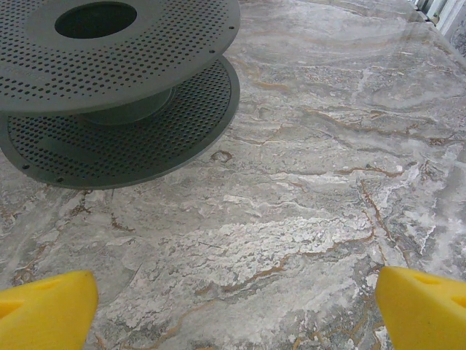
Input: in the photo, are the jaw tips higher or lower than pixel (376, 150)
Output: lower
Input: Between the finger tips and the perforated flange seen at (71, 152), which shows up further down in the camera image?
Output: the finger tips
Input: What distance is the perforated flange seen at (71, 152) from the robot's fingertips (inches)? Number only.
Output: 6.6
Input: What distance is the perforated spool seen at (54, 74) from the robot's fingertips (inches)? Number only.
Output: 5.7
